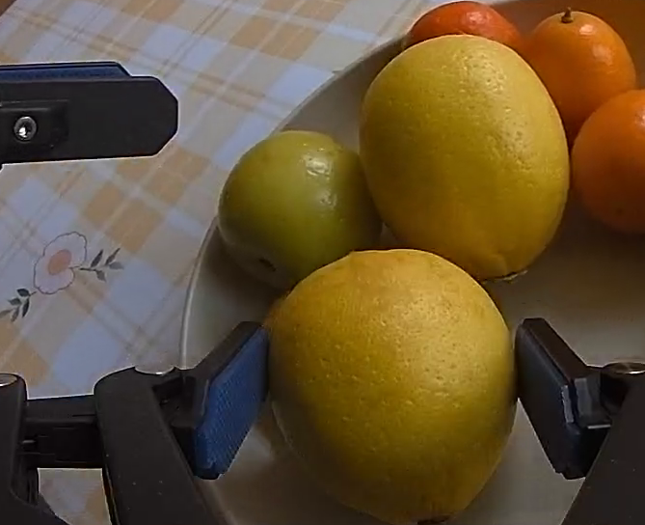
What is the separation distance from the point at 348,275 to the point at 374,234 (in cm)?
7.1

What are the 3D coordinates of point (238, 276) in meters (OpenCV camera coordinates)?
(-0.025, 0.004, 0.219)

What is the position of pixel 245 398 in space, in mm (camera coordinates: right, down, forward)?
(-13, 23, 119)

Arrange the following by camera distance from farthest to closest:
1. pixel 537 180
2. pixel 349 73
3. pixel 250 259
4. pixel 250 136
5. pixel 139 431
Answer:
pixel 250 136 → pixel 349 73 → pixel 250 259 → pixel 537 180 → pixel 139 431

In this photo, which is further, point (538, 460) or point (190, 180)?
point (190, 180)

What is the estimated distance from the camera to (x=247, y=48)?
31.7 cm

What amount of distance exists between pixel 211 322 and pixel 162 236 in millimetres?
77

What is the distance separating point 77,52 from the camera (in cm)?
38.6

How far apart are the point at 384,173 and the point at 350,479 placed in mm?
85

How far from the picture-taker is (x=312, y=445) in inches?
4.88

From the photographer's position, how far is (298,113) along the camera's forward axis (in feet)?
0.773

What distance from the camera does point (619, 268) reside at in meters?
0.186

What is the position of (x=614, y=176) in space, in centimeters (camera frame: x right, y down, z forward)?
(7.3, -2.1, 17.0)

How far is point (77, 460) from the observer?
0.307ft

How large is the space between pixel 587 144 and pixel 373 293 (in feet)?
0.278

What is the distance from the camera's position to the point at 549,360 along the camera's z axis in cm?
11.3

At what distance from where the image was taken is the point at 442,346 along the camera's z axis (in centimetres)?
11.9

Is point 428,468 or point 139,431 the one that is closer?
point 139,431

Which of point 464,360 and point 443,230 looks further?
point 443,230

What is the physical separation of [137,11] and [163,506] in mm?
365

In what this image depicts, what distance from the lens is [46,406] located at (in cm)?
9.5

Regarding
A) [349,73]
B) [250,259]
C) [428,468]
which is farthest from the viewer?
[349,73]
